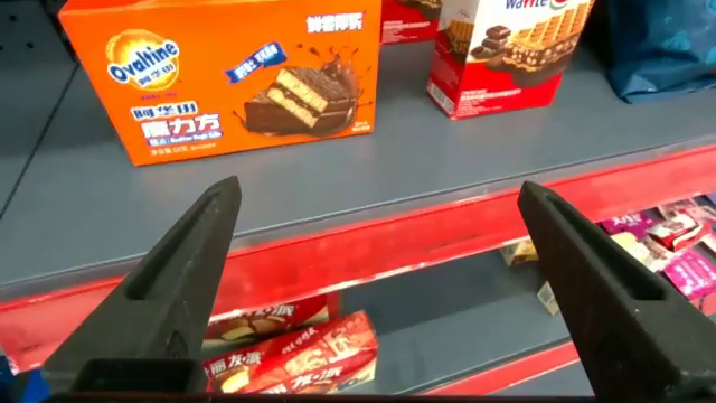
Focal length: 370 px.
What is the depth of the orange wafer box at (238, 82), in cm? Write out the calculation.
True span ≈ 18.5 cm
Edge pixels: (92, 82), (376, 82)
Span in the image = 376 - 92 = 284 px
Distance = focal length · true span / span in the image = 370 · 18.5 / 284 = 24.1 cm
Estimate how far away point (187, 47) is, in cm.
22.5
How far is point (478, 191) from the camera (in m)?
0.254
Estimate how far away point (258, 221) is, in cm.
22.9
